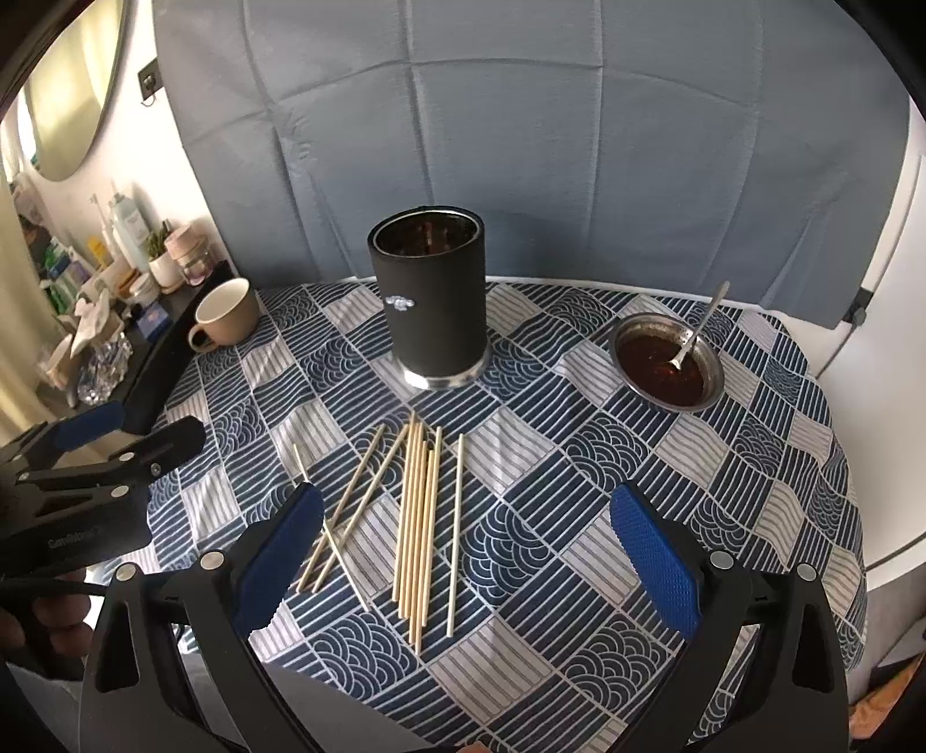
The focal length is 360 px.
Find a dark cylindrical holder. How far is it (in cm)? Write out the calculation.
Position in the image: (441, 322)
Endpoints: (383, 299), (485, 294)
Span in the image = √((485 − 383)² + (299 − 294)²) = 102 px
Actual span ≈ 9.7 cm
Distance = focal length × actual span ÷ span in the image = 360 × 9.7 ÷ 102 = 34.2 cm
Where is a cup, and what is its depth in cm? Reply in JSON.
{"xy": [230, 312], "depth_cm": 41.5}
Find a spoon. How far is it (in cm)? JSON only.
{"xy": [724, 286], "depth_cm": 36.5}
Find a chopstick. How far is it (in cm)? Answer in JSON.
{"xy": [458, 500], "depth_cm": 30.9}
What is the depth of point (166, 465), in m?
0.107
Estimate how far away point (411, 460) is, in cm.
33.6
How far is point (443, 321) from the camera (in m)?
0.327
